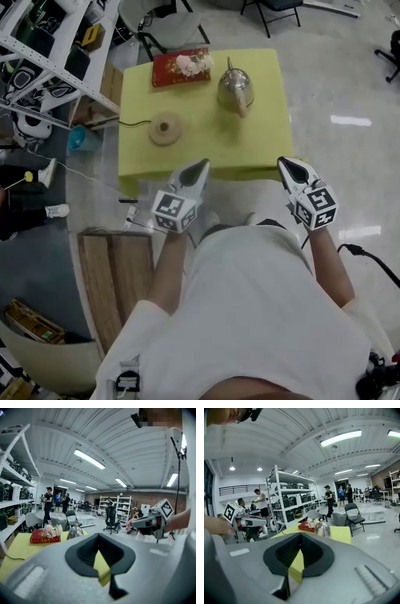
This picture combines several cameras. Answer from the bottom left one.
How much distance separates the camera from the kettle near x=74, y=531 in m? A rough figure will do. Tell me briefly. Answer: The camera is 0.4 meters from the kettle near x=74, y=531.
depth of the spot at x=112, y=515
In m, please. A rough figure will do. Tell me briefly. Answer: Its depth is about 2.2 meters.
Give me the range from the camera to the spot at x=97, y=471. In m, please. A rough figure will do. Tell me briefly. Answer: It's roughly 2.9 meters from the lens.
